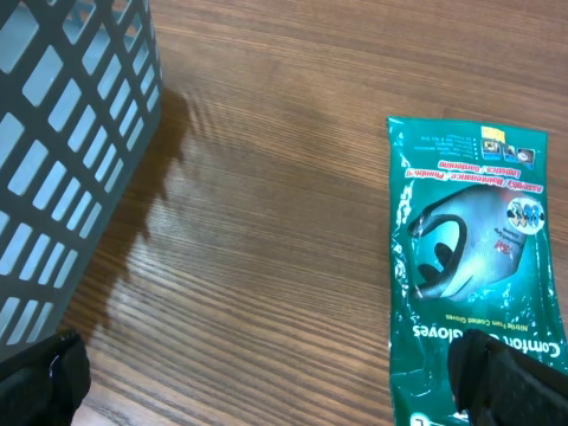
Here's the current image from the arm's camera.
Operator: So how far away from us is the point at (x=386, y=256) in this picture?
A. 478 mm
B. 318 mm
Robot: B
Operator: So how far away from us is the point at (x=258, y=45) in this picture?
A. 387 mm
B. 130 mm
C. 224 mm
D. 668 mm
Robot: A
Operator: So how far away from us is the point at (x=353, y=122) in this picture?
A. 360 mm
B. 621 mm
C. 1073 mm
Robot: A
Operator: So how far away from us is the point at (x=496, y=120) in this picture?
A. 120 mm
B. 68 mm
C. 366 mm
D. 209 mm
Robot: C
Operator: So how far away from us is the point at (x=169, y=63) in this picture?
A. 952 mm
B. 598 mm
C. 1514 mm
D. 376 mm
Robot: D
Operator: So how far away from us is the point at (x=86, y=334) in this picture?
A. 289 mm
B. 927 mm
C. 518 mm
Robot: A
